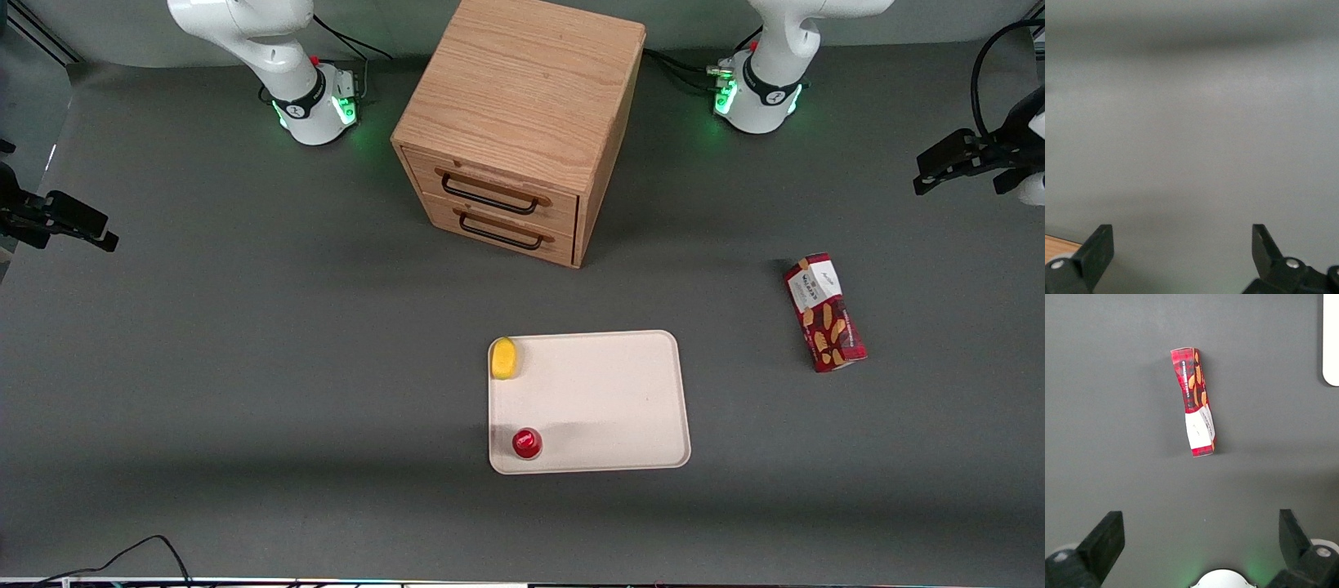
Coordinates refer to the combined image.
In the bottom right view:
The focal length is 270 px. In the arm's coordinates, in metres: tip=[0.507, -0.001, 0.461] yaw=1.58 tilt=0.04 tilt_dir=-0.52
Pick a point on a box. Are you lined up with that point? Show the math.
Box: at (1195, 402)
Going straight down, the gripper lands at: (1216, 409)
Offset right in the image ≈ -0.038 m
Offset up in the image ≈ 0.027 m
Image right, in the arm's axes = (cos(yaw), sin(yaw)) = (cos(1.58), sin(1.58)) = (-0.009, 1.000)
Image up, in the arm's axes = (-sin(yaw), cos(yaw)) = (-1.000, -0.009)
Move = offset right · image right + offset up · image up = -0.038 · (-0.009, 1.000) + 0.027 · (-1.000, -0.009) = (-0.027, -0.038) m
Target = tip + move = (0.507, -0.001) + (-0.027, -0.038) = (0.480, -0.039) m
Length of the move = √((-0.027)² + (-0.038)²) = 0.047 m
Lined up (within 0.02 m)? 0.047 ≥ 0.02, so no
